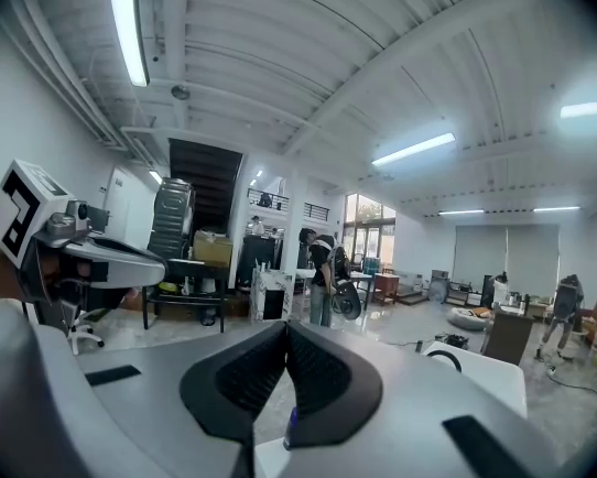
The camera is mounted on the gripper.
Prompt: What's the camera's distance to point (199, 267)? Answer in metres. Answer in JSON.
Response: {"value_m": 1.725}

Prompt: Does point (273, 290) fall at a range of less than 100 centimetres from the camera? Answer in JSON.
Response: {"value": false}

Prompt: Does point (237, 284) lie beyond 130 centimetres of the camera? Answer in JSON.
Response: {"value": true}

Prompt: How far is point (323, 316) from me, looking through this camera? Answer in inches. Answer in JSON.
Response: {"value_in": 78.9}

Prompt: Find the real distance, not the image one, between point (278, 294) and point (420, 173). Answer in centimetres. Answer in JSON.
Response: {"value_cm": 334.4}

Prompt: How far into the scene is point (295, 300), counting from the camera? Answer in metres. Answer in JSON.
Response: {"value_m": 2.947}

